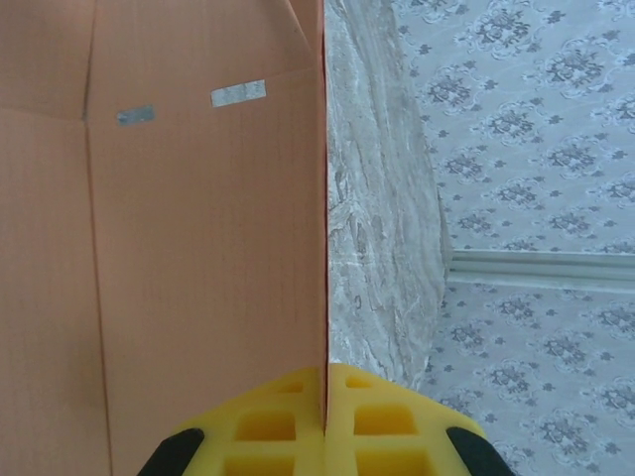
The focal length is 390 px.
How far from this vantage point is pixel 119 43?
14.7 centimetres

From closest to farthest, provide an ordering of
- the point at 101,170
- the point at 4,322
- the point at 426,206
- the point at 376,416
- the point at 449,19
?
1. the point at 376,416
2. the point at 4,322
3. the point at 101,170
4. the point at 449,19
5. the point at 426,206

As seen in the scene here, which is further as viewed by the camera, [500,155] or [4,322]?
[500,155]

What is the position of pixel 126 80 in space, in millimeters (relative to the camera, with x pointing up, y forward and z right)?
(61, 148, -74)

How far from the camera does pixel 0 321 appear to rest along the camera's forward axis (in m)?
0.12

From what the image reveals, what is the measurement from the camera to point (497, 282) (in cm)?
64.4

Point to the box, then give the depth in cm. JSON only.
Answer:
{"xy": [198, 258], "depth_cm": 14.9}

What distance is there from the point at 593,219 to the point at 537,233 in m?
0.07

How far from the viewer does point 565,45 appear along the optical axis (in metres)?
0.39

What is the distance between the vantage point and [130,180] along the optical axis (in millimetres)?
151

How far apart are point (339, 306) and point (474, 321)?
1.271 feet

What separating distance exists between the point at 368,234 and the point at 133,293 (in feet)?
0.79

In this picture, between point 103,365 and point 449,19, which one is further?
point 449,19

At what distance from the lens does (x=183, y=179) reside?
0.15 m

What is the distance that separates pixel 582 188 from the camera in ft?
1.66

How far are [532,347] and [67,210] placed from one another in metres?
0.60

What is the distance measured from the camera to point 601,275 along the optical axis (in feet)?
1.86

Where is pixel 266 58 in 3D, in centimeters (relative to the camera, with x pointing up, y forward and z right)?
(6.4, 13.7, -1.9)
